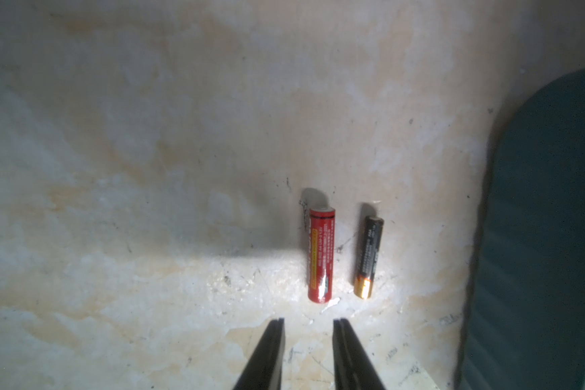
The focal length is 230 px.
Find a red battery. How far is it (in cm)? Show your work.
Pixel: (323, 214)
Edge pixels: (320, 303), (322, 207)
Span in the image = sqrt((322 - 320)^2 + (303 - 207)^2) = 96 px
True span: about 4.8 cm
Depth = focal length * true span / span in the image = 230 * 4.8 / 96 = 11.5 cm
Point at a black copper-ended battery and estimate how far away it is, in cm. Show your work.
Pixel: (364, 283)
Edge pixels: (361, 298), (375, 216)
Span in the image = sqrt((375 - 361)^2 + (298 - 216)^2) = 83 px
True span: about 4.4 cm
Depth = focal length * true span / span in the image = 230 * 4.4 / 83 = 12.2 cm
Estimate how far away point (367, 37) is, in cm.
10.7
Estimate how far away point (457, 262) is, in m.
0.14
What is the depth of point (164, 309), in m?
0.12
